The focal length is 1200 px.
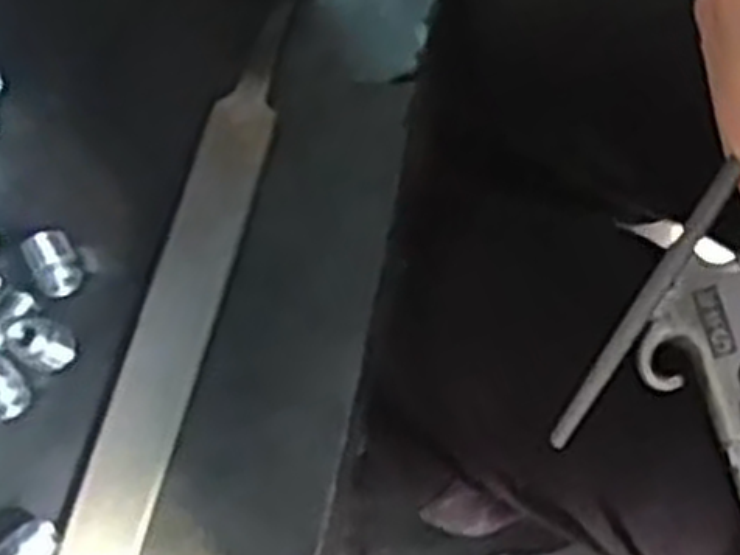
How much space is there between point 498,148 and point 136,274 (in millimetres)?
160

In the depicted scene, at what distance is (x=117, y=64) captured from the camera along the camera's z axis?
0.479 metres

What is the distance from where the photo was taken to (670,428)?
0.455 metres

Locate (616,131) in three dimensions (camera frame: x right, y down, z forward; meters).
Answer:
(0.109, -0.065, 0.527)

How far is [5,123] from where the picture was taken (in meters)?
0.487

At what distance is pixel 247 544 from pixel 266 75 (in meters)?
0.164

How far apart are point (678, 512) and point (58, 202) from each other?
0.845ft

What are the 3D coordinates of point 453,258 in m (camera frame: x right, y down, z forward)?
(0.036, -0.008, 0.523)

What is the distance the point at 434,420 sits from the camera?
1.665 ft

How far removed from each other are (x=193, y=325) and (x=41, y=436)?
0.059m

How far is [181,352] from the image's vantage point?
438 mm

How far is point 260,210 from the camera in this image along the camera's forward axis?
17.60 inches

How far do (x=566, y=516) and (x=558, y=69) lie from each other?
0.192 metres

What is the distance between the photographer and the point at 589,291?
1.702 ft

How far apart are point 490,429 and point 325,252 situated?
0.381ft

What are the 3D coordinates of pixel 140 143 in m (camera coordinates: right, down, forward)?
(-0.080, -0.050, 0.469)

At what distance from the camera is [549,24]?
0.523 metres

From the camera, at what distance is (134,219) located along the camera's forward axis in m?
0.462
